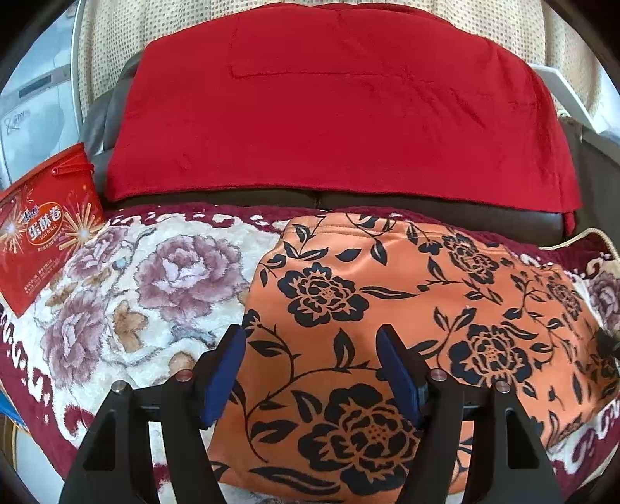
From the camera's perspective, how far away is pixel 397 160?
1.180 feet

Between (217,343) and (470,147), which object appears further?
(470,147)

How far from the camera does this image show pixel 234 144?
1.232 feet

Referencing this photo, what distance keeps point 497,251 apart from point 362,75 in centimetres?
38.1

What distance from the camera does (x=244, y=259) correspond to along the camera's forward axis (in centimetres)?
26.8

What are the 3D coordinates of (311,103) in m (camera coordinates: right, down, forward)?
(0.007, -0.291, 0.353)

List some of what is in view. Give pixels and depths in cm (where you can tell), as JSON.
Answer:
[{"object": "floral plush blanket", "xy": [155, 279], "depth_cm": 23.1}, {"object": "red snack box", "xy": [43, 225]}, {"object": "red blanket", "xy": [341, 109], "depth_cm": 35.0}]

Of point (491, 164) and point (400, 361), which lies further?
point (491, 164)

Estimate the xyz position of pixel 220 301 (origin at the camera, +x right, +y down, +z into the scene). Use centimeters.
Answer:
(-8.8, 3.5, 22.5)

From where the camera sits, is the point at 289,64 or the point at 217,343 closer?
the point at 217,343

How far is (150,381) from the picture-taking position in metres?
0.15

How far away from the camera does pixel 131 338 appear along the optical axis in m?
0.17

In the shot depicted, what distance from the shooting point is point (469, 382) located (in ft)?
0.40

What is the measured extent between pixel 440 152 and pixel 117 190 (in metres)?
0.68

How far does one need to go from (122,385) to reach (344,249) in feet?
0.69

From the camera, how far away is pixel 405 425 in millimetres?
111

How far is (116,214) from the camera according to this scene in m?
0.37

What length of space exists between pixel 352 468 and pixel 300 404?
5.3cm
